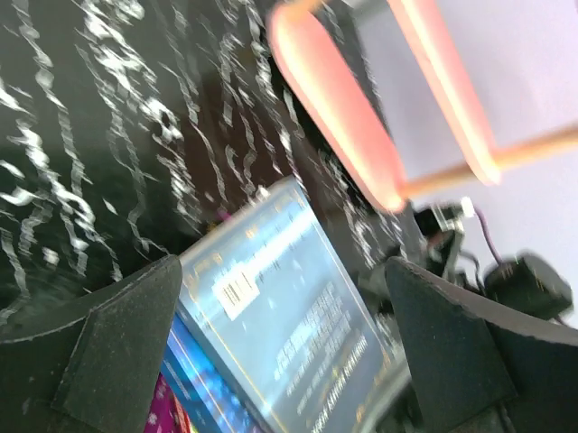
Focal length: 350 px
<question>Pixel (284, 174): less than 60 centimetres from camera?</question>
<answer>Yes.</answer>
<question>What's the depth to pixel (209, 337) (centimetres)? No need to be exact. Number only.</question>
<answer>22</answer>
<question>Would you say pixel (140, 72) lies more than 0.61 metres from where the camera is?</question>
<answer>No.</answer>
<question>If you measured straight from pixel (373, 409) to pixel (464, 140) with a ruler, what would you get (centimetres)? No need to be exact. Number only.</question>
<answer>39</answer>
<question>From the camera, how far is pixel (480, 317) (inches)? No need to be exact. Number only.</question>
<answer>3</answer>
